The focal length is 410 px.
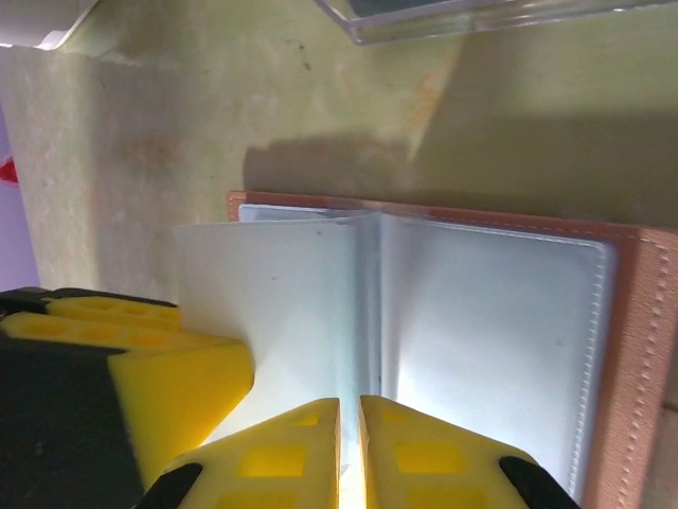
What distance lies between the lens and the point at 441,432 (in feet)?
0.24

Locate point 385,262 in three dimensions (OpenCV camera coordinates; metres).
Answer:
(0.014, 0.002, 0.132)

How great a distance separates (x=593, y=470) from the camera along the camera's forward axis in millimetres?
96

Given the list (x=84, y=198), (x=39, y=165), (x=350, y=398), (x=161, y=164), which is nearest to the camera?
(x=350, y=398)

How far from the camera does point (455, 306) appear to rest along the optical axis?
118 mm

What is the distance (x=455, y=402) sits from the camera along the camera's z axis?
0.403 ft

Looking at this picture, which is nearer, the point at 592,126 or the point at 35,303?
the point at 592,126

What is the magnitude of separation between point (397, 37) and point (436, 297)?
0.08 metres

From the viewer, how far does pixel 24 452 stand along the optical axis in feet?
0.29

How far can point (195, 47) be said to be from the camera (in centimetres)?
18.8

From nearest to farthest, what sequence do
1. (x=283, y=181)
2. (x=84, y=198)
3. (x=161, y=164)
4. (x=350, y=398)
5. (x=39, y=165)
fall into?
(x=350, y=398), (x=283, y=181), (x=161, y=164), (x=84, y=198), (x=39, y=165)

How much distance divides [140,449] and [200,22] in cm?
17.3

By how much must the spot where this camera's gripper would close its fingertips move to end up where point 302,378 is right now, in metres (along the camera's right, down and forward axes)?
(-0.013, -0.003, 0.020)

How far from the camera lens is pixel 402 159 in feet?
0.41

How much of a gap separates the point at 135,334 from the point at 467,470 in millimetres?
91

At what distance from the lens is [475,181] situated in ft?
0.37

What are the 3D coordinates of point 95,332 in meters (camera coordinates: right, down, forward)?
(-0.065, 0.020, 0.108)

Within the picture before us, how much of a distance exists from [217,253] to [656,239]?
106 millimetres

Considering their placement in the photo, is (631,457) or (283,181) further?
(283,181)

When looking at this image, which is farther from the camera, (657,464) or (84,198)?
(84,198)

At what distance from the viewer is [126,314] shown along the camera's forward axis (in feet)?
0.42

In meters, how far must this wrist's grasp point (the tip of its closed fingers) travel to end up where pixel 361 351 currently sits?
0.03

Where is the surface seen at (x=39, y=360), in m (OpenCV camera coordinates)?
(-0.066, 0.023, 0.089)

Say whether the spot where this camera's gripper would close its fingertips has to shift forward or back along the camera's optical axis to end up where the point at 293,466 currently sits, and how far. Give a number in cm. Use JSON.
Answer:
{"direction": "back", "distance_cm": 2.1}

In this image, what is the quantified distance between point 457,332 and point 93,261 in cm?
33.3

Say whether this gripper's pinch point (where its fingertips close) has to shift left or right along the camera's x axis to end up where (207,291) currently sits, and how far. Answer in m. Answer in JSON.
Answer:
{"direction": "left", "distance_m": 0.040}

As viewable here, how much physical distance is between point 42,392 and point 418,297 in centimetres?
9.7
